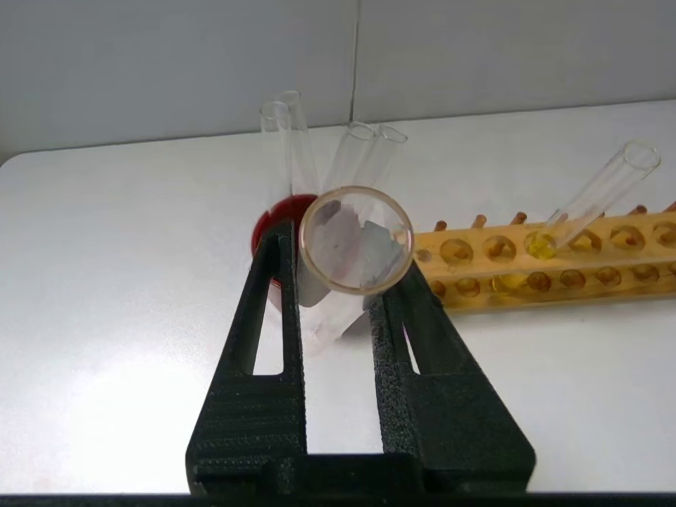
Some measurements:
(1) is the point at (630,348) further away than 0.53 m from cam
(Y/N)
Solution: N
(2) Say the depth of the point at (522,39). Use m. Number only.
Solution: 0.424
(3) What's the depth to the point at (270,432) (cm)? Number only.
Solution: 7.2
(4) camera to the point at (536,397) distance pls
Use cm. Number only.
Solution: 37.1
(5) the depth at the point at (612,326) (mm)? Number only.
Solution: 398
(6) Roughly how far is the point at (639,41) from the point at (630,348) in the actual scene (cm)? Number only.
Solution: 28.0
